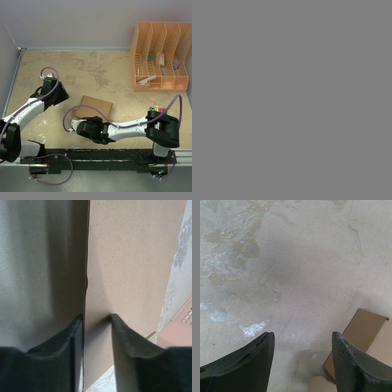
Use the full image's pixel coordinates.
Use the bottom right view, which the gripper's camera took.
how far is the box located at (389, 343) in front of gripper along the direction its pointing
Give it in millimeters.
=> Around 31 mm
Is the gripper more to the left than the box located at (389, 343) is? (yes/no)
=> Yes
